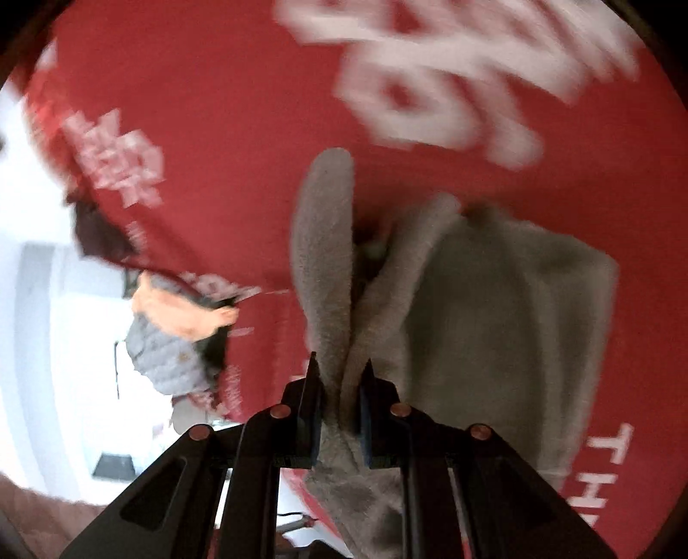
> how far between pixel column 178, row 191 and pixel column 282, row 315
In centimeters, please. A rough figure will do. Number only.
37
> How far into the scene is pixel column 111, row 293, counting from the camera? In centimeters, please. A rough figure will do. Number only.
220
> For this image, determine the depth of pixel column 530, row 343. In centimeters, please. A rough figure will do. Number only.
13
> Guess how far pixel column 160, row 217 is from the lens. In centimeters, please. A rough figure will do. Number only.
40
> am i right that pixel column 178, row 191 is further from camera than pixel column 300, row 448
Yes.
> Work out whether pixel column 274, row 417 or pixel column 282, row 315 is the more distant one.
pixel column 282, row 315
